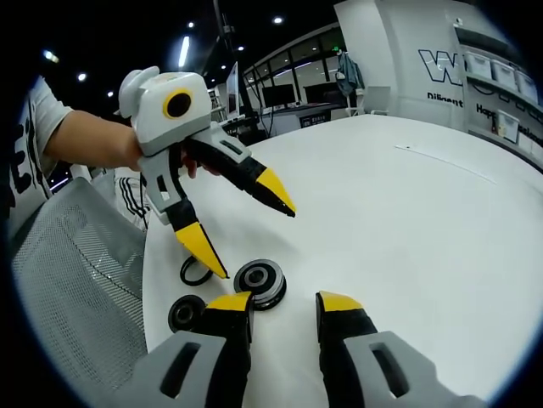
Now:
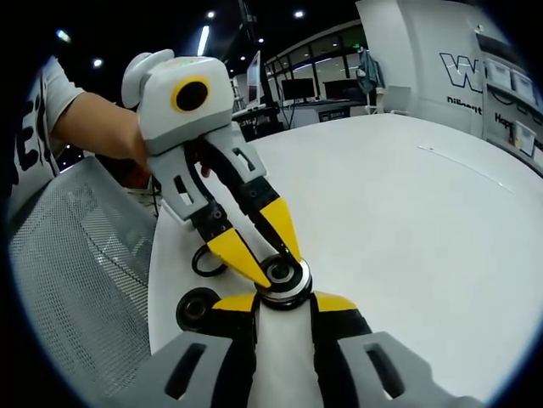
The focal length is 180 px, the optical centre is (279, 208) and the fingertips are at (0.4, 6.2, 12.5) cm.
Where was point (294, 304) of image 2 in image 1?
[271, 305]
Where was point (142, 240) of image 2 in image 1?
[134, 255]
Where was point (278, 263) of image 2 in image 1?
[256, 269]
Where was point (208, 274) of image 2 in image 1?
[195, 283]
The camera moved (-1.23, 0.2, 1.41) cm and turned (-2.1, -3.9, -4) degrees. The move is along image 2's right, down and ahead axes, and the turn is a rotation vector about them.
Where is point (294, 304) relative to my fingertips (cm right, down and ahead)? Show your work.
In image 1: (271, 305)
Lens distortion: too large to triangulate
Depth ≈ 11.4 cm
Right of the camera ≈ 1.1 cm
Down from the camera ≈ 6.8 cm
Offset = (right, down, depth) - fingertips = (1.1, 6.8, 11.4) - (0.4, 6.2, 12.5) = (0.7, 0.6, -1.1) cm
Between the fingers? yes
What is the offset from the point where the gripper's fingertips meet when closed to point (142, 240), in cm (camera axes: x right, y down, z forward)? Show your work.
In image 1: (134, 255)
Lens distortion: too large to triangulate
Depth ≈ 24.0 cm
Right of the camera ≈ -23.3 cm
Down from the camera ≈ 5.3 cm
Offset = (right, down, depth) - fingertips = (-23.3, 5.3, 24.0) - (0.4, 6.2, 12.5) = (-23.7, -0.9, 11.5) cm
Between the fingers? no
